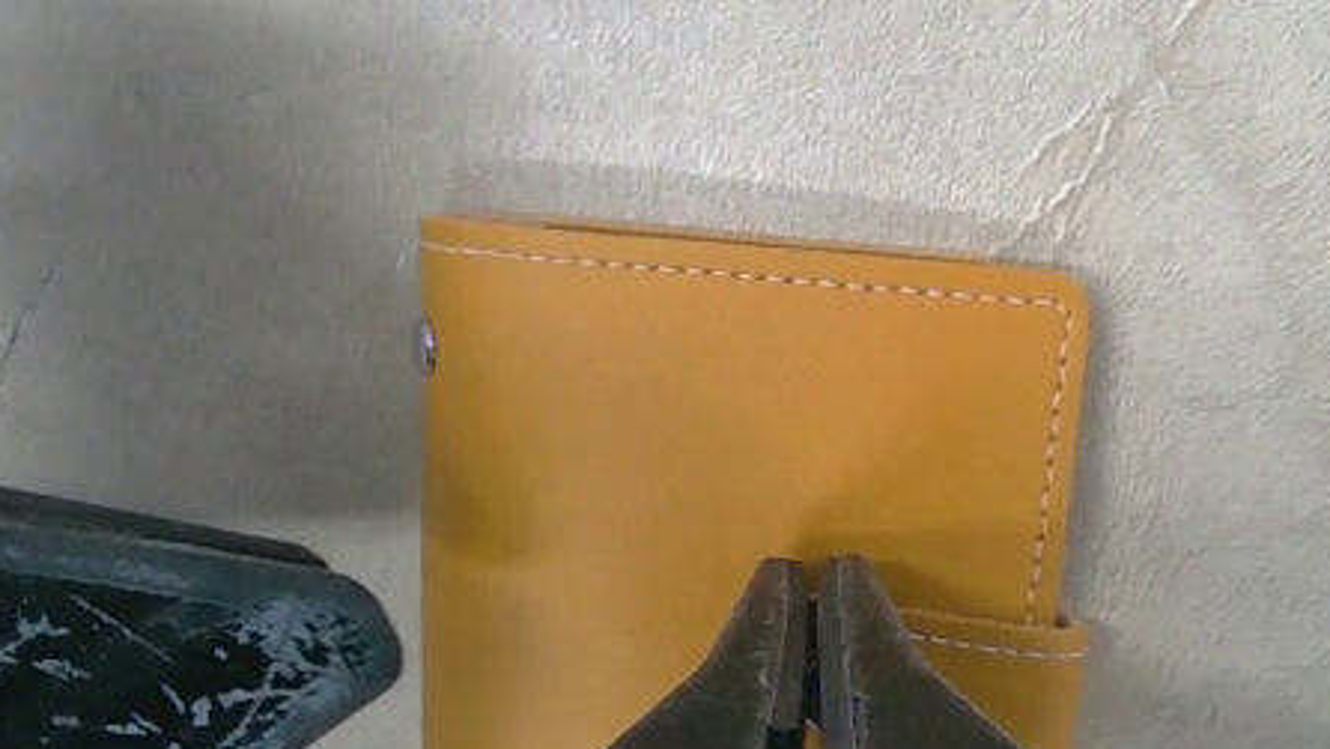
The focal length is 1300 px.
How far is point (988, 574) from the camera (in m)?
0.155
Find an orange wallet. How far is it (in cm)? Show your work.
Position in the image: (720, 401)
Edges: (424, 514), (1066, 514)
Size in pixels = 1066 - 424 = 642 px
Actual size ≈ 8.0 cm
Distance = focal length * actual size / size in pixels = 1300 * 8.0 / 642 = 16.2 cm
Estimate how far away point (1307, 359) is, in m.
0.149
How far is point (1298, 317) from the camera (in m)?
0.148
